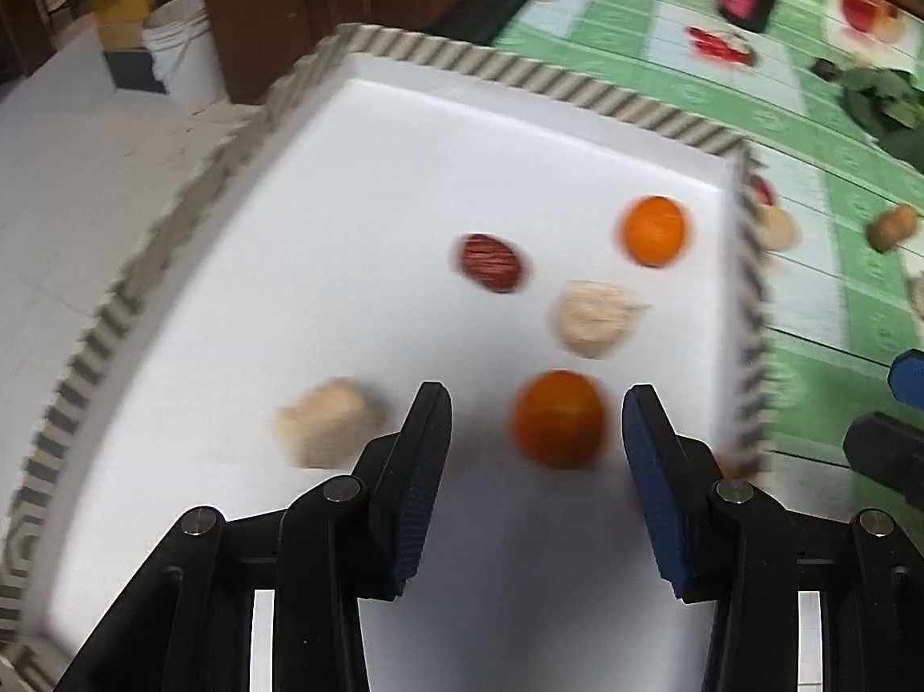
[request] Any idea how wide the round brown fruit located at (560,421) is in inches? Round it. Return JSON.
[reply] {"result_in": 1}
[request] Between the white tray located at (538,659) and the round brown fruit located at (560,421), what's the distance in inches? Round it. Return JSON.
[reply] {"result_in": 3}
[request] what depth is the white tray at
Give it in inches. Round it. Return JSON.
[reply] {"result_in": 5}
